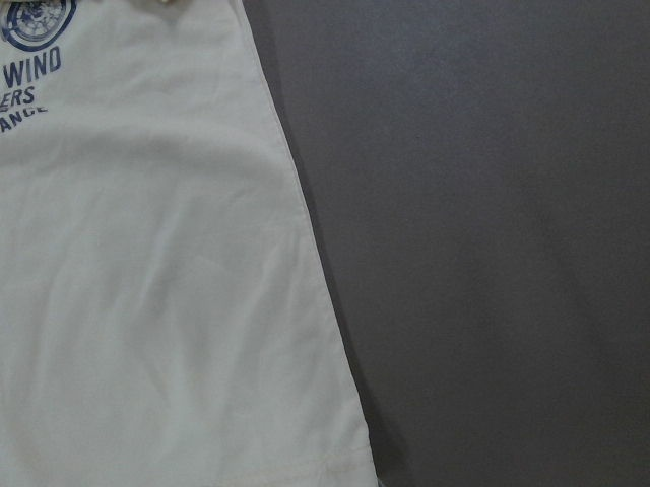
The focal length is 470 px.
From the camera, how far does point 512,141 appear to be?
0.23 meters

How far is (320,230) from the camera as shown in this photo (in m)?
0.24

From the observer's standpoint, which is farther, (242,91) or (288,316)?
(242,91)

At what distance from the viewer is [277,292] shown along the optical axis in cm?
23.3

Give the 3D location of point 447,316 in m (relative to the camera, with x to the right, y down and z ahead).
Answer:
(0.056, 0.035, 0.219)

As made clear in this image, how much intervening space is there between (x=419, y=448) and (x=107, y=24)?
28.9cm

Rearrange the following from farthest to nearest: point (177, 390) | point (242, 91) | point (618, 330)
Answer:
point (242, 91), point (177, 390), point (618, 330)

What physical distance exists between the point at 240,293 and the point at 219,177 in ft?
0.21

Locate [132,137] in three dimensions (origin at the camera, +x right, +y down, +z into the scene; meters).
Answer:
(-0.107, -0.058, 0.259)

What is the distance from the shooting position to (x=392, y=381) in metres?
0.22

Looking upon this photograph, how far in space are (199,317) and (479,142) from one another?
0.539ft

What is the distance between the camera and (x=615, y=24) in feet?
0.76

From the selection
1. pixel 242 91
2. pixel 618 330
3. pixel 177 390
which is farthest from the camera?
pixel 242 91

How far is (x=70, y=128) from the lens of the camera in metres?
0.26

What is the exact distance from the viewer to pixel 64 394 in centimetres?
23.7

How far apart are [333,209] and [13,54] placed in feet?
0.73

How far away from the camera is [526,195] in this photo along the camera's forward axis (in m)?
0.22

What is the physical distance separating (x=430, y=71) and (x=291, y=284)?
0.430 ft

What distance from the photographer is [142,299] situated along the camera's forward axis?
24.2 centimetres

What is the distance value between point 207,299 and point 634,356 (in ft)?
0.65

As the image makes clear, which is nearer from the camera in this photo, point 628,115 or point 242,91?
point 628,115

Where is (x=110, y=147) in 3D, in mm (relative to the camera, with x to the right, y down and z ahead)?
(-119, -52, 259)

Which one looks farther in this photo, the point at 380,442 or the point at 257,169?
the point at 257,169
